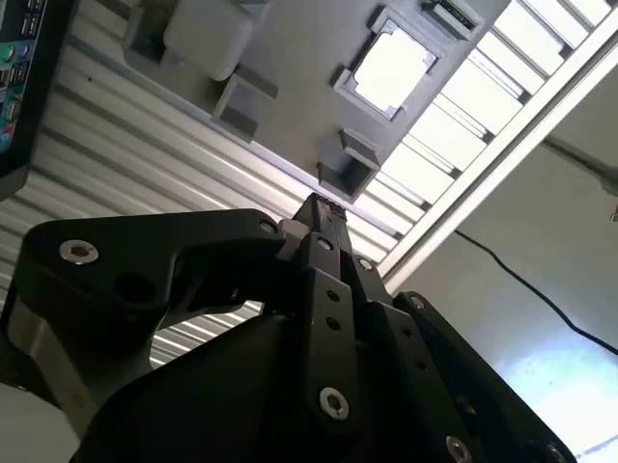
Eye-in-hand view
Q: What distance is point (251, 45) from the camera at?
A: Measured from the camera, point (251, 45) is 0.279 meters away.
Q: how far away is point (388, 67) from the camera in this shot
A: The photo places point (388, 67) at a depth of 0.274 meters.
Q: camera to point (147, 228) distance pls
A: The distance from the camera to point (147, 228) comes out to 0.086 meters.
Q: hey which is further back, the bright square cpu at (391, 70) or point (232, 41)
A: For the bright square cpu at (391, 70) versus point (232, 41), the deeper object is the bright square cpu at (391, 70).
